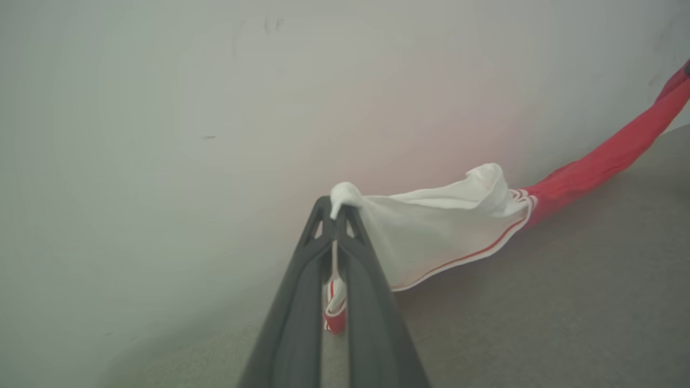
Range to the plain pale wall at (162, 107) in mm? Digits only.
=> 283
Range to the point at (497, 268) in mm? Digits only.
=> 262
Range to the point at (616, 364) in mm? Digits only.
=> 167
Range to the point at (568, 69) in mm? Digits only.
=> 396
